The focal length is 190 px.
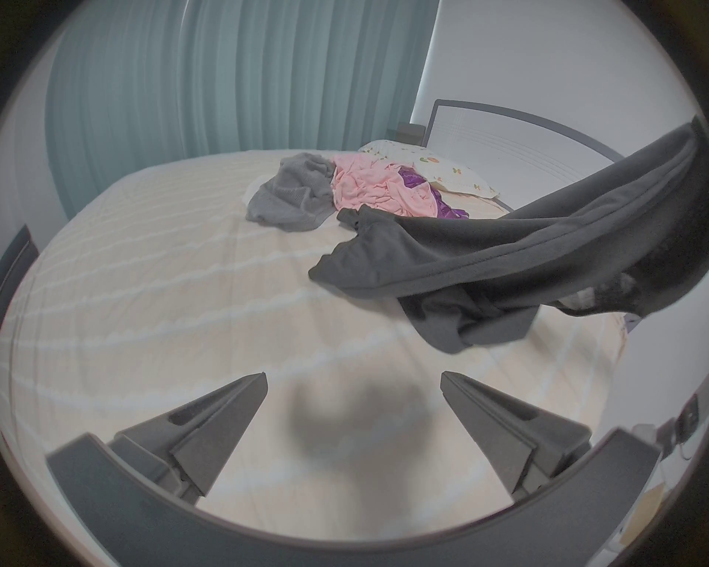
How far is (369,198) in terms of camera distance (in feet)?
1.300

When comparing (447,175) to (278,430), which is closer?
(278,430)

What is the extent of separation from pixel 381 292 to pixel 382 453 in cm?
14.0

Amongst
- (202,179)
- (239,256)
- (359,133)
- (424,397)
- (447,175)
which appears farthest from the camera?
(359,133)

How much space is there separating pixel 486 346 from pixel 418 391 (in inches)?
4.45

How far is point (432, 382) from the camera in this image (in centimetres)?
16.3

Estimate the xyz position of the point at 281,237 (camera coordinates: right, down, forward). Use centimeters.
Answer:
(-11.4, -7.2, 28.7)

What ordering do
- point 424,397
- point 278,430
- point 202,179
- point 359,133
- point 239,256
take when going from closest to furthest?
point 278,430, point 424,397, point 239,256, point 202,179, point 359,133

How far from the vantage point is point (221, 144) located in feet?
3.219

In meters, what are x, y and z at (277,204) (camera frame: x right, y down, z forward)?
(-0.131, -0.135, 0.301)

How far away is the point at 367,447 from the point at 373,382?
55 millimetres

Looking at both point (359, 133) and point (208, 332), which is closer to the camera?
point (208, 332)

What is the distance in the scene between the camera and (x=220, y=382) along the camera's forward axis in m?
0.134

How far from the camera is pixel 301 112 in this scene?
1.017 meters

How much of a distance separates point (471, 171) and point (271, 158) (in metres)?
0.879

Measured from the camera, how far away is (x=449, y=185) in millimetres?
648

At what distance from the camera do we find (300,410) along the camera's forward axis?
0.134 m

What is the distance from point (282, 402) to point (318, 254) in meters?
0.194

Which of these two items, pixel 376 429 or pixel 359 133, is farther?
pixel 359 133

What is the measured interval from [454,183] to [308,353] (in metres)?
0.798

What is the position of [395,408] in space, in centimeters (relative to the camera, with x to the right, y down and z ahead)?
(3.6, 10.7, 14.4)

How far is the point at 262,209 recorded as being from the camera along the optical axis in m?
0.292

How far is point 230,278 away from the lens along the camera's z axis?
21.5 centimetres
